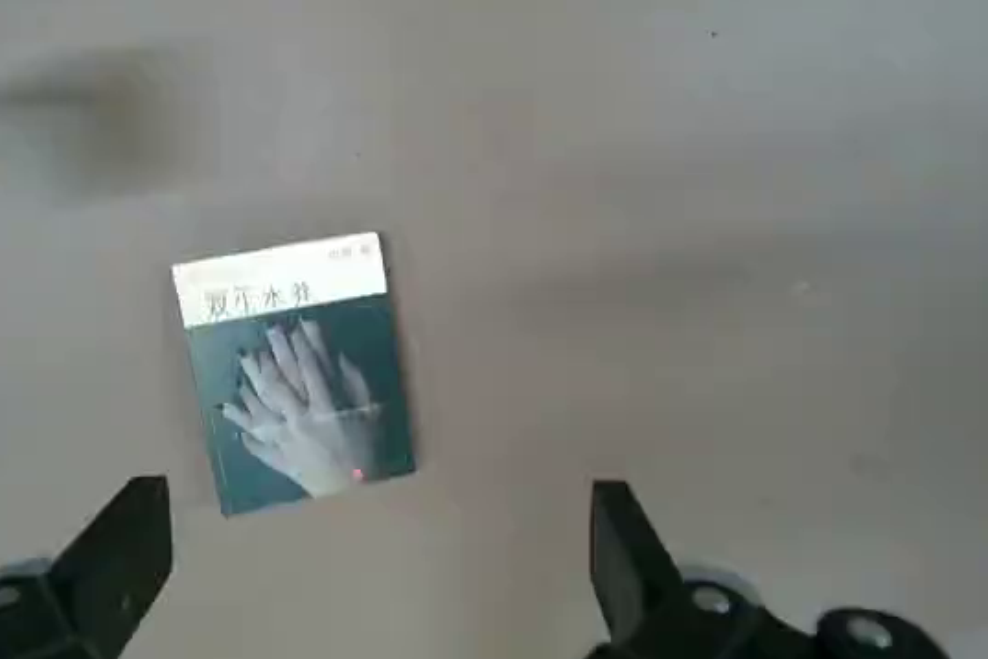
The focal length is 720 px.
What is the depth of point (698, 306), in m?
0.602
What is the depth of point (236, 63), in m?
0.569
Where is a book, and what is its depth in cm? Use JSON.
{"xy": [291, 323], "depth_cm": 57.8}
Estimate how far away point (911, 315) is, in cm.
60.4
